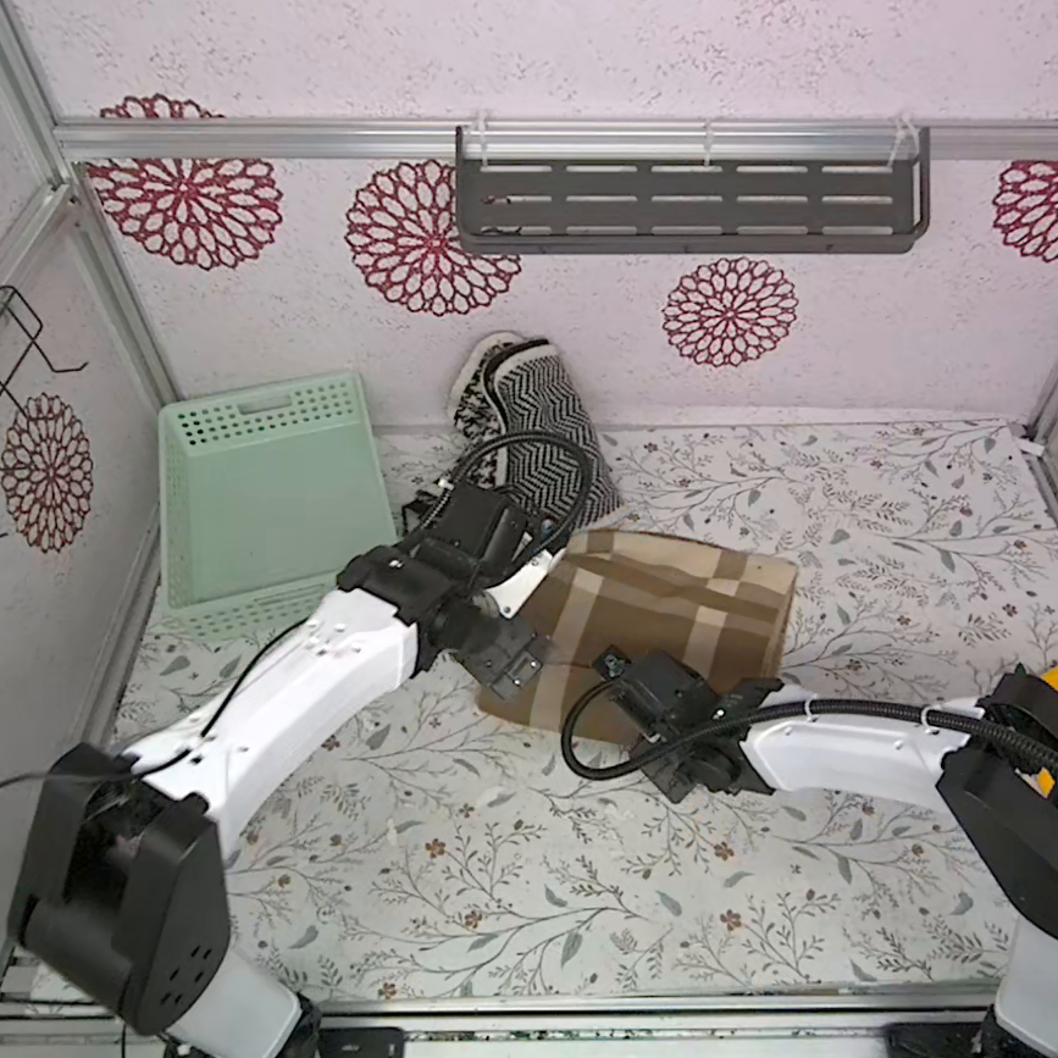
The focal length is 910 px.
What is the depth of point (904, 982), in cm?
80.8
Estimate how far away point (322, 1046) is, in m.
0.762
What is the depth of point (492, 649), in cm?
77.9
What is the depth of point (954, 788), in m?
0.493
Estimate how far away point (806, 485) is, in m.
1.188
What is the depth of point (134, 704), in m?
0.981
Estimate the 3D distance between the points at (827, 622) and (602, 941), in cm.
43.5
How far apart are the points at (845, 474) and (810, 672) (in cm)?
31.9
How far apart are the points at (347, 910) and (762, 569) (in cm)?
57.8
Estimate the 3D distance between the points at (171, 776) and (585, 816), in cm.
52.1
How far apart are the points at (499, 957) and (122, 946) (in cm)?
45.6
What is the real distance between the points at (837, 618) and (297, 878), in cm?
64.2
